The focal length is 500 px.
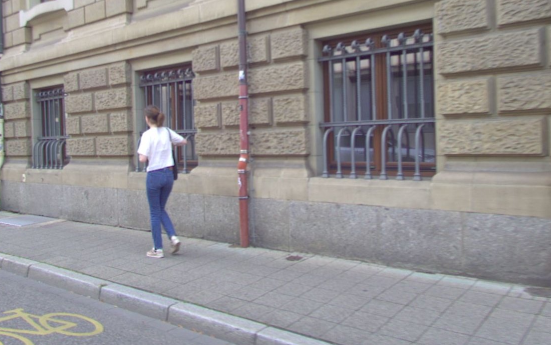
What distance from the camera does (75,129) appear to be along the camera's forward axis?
8950mm

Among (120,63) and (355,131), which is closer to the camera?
(355,131)

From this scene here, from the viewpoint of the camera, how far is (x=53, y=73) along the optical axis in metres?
9.44

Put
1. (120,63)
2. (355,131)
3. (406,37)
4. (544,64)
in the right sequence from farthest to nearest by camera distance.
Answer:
(120,63) > (355,131) > (406,37) > (544,64)

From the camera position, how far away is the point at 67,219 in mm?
9162

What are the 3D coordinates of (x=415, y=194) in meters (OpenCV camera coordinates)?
(1.41, 0.21, 5.13)

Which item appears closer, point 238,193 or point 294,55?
point 294,55

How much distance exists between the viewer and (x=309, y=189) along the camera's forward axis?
231 inches

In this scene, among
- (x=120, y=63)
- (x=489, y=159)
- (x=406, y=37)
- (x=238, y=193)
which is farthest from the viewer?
(x=120, y=63)

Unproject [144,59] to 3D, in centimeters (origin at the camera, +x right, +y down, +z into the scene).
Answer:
(-211, -177, 784)

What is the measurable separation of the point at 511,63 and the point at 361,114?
1.77 metres

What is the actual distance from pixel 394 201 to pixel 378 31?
73.2 inches

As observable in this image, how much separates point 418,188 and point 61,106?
297 inches

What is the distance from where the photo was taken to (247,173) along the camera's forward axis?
6.40m

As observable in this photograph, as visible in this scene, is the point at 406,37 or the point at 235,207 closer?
the point at 406,37

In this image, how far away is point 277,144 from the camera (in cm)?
624

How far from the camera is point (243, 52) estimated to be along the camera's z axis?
6.29 m

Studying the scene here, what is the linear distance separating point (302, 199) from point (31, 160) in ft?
22.7

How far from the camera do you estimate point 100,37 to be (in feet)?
27.0

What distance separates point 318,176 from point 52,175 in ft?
19.5

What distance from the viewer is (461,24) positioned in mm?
4791

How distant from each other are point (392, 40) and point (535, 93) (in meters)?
1.56

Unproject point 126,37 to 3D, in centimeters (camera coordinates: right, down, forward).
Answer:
(-239, -210, 778)
